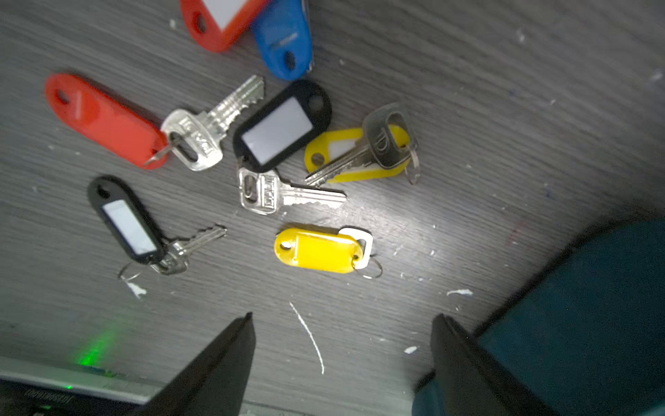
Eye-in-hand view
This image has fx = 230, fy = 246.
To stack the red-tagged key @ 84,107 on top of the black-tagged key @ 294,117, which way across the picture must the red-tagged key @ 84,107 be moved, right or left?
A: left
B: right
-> B: right
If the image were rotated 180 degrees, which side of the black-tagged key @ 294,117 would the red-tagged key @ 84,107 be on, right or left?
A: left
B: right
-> B: right
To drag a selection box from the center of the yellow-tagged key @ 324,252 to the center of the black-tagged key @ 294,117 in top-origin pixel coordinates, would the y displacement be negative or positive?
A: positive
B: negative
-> B: negative
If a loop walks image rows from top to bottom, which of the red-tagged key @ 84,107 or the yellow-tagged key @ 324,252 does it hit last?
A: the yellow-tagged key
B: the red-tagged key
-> A: the yellow-tagged key
